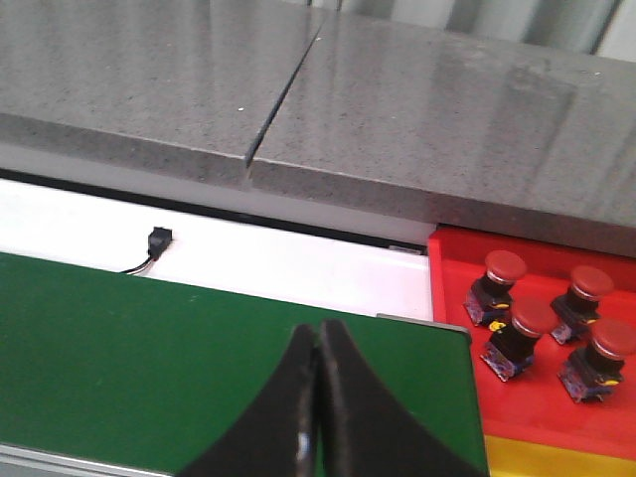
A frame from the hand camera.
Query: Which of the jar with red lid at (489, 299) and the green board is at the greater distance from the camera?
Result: jar with red lid
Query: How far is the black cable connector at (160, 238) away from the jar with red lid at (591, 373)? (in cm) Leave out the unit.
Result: 42.5
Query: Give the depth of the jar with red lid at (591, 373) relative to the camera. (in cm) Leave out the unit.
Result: 40.3
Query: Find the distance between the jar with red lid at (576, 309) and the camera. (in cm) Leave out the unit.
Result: 45.5
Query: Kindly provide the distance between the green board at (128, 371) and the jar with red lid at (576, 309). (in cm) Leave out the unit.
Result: 38.8
